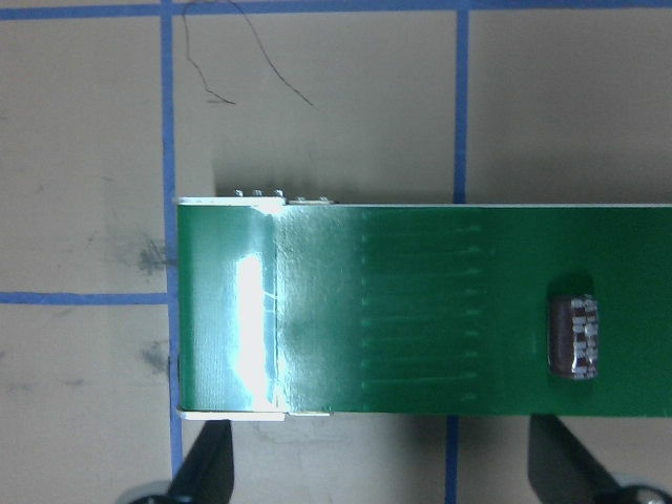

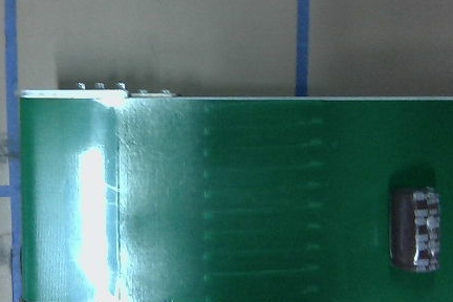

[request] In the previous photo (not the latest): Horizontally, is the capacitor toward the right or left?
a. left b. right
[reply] b
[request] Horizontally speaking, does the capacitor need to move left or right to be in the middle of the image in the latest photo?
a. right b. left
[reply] b
